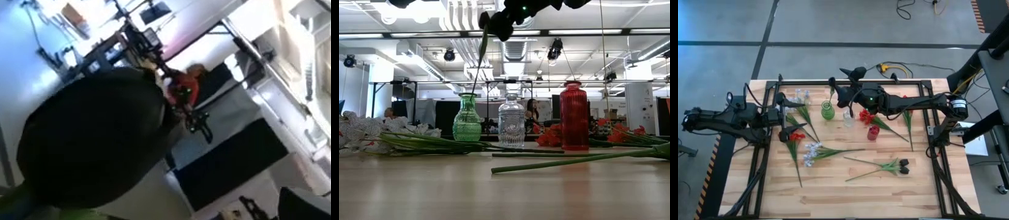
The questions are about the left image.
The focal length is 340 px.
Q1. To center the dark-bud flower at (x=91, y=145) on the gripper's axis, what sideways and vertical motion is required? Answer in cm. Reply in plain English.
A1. Translate 2.5 cm left and 2.5 cm up.

